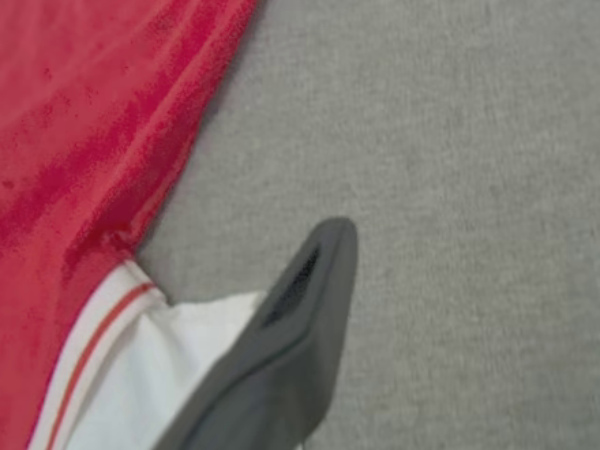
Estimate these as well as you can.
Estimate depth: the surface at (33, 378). The depth is 9.6 inches.
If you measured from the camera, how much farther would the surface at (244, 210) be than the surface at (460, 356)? 2.3 inches behind.
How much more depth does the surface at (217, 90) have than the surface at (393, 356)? Depth difference is 3.3 inches.
